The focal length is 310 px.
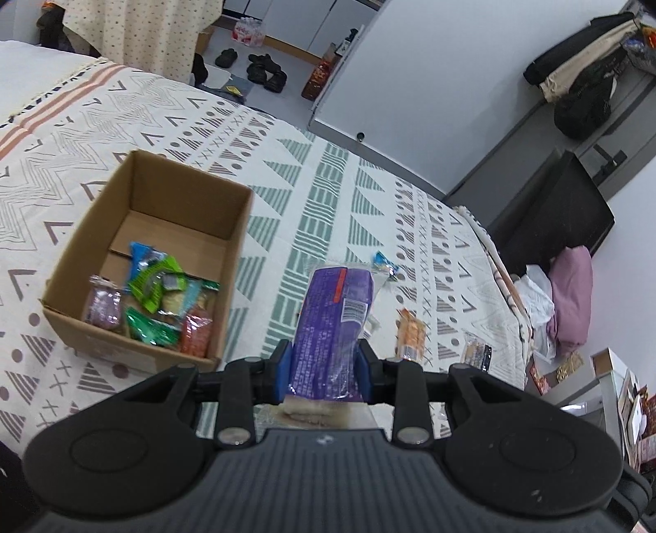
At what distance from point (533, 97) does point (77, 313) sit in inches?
73.63

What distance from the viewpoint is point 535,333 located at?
25.96 inches

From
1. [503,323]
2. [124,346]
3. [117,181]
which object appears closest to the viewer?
[124,346]

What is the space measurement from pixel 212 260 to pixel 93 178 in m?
0.229

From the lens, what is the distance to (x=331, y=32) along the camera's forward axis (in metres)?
1.997

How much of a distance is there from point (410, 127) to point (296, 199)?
125.8 cm

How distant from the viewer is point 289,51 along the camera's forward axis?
2144 millimetres

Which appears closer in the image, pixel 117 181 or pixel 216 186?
pixel 117 181

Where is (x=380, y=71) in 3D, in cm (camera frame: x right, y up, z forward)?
(25.6, 95.1, 126.4)

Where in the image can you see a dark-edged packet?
[476, 353]

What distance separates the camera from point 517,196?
70.7 centimetres

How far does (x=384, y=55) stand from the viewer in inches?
46.97

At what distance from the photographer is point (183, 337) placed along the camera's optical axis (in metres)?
0.254

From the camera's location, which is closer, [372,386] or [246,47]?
[372,386]

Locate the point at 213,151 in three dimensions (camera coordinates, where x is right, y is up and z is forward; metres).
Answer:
(-0.198, 0.201, 0.483)

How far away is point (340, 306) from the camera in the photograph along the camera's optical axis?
0.152m

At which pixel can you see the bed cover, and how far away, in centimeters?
(320,196), 53.4 centimeters

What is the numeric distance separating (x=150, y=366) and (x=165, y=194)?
0.655 ft

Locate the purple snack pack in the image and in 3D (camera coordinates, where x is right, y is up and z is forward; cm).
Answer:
(334, 324), at (0.3, -2.8, 14.7)

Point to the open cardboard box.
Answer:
(229,250)

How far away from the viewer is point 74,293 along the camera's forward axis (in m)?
0.210
